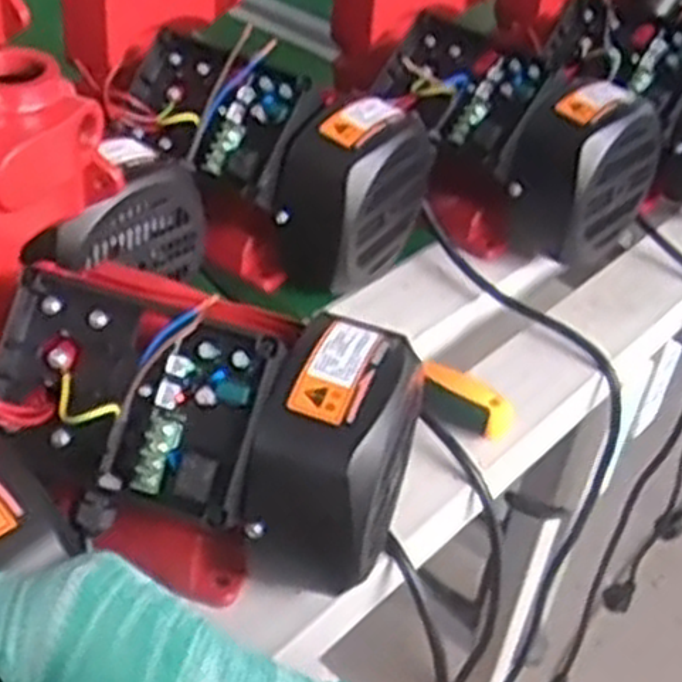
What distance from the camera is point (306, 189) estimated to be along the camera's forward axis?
0.643m

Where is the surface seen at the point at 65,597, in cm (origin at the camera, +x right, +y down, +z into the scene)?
(-7.8, 7.3, 28.8)

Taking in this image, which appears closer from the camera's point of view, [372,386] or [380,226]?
[372,386]

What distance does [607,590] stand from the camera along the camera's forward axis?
3.931 ft

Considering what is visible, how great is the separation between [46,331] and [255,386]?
0.357ft

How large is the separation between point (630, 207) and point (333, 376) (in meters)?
0.391

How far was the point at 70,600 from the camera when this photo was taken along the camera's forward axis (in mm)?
287

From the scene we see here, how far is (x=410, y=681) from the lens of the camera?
52.54 inches

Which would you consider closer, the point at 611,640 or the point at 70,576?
the point at 70,576

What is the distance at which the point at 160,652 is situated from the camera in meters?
0.287

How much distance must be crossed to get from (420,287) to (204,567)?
0.298 meters

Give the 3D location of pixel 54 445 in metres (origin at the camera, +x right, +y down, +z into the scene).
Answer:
(-0.129, 0.047, 0.458)

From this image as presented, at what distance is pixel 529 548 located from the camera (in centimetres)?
107.5

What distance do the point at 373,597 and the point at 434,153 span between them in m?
0.323

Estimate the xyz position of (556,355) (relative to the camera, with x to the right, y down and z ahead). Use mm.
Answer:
(146, 10, 695)

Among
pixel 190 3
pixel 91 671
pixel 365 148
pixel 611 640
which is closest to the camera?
pixel 91 671

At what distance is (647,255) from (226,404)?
17.92 inches

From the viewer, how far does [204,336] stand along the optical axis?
44.4cm

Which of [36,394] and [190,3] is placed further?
[190,3]

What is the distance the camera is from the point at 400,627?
4.355 ft

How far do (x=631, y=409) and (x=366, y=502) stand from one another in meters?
0.582

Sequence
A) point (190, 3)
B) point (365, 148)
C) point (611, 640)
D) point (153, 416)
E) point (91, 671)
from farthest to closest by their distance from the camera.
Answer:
1. point (611, 640)
2. point (190, 3)
3. point (365, 148)
4. point (153, 416)
5. point (91, 671)

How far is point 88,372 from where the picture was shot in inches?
18.15
